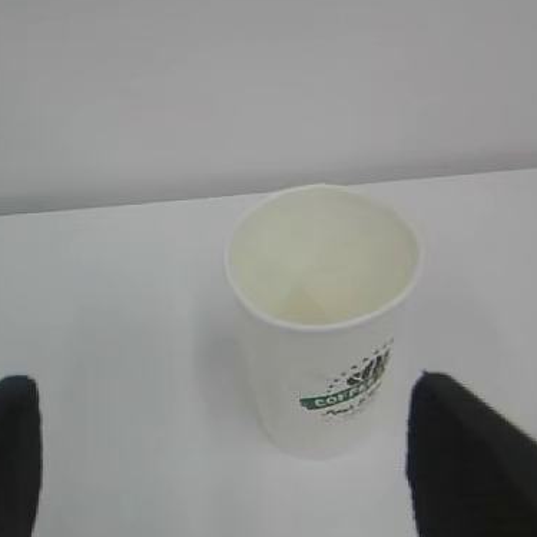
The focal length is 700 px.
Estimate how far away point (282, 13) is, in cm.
43.4
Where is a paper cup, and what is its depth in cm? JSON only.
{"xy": [322, 261], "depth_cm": 34.7}
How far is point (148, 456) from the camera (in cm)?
35.8
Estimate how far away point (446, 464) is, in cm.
10.1
